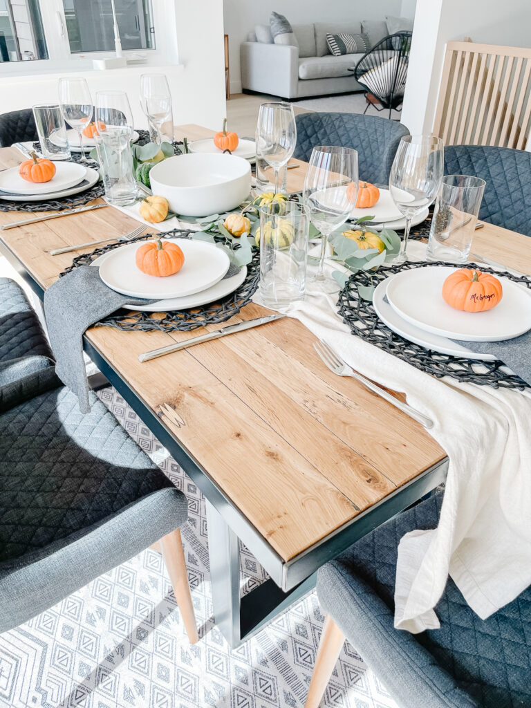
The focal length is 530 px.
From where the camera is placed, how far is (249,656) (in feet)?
3.81

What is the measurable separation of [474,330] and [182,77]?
12.4ft

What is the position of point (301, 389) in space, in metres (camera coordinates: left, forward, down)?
(-0.05, 0.75, 0.05)

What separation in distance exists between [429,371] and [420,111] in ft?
11.0

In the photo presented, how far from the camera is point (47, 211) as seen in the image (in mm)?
1402

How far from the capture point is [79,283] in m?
0.95

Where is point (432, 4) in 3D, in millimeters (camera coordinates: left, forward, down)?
(-1040, 3270, -2176)

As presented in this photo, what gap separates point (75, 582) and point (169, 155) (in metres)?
1.16

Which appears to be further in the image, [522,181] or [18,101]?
[18,101]

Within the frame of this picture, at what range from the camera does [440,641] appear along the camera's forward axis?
0.74 meters

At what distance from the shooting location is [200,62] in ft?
12.8

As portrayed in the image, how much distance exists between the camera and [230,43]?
739cm

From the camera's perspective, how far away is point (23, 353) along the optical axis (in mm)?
1345

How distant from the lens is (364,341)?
2.64 feet

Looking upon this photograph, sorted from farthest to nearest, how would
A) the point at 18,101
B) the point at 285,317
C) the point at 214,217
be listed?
the point at 18,101 → the point at 214,217 → the point at 285,317

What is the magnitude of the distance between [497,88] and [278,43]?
430cm

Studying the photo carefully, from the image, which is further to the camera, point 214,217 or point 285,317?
point 214,217

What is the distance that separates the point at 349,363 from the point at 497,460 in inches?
9.4

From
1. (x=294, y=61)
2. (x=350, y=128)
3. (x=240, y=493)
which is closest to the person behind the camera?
(x=240, y=493)

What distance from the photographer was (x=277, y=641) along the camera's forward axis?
1.19 meters

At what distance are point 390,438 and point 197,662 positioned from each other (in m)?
0.81

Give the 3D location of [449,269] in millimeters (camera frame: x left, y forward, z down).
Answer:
(-334, 956, -154)

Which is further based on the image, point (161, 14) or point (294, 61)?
point (294, 61)
